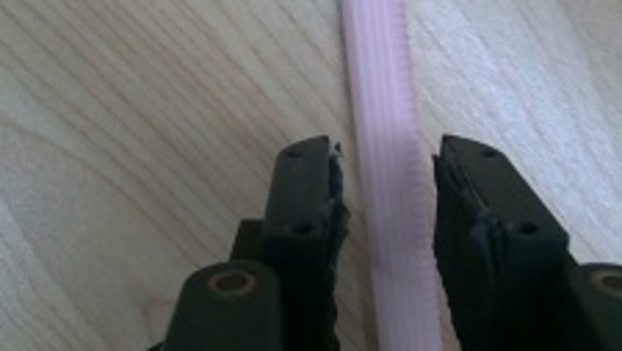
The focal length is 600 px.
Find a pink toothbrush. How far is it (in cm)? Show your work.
Location: (377, 98)
Edges: (353, 114), (416, 107)
Span in pixels = sqrt((416 - 353)**2 + (114 - 107)**2) = 63 px
Actual span ~ 1.3 cm
Distance from the camera = focal length * actual span / span in pixels = 600 * 1.3 / 63 = 12.4 cm
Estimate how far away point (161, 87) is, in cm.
12.8
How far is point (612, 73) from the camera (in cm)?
12.6
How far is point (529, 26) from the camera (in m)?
0.126
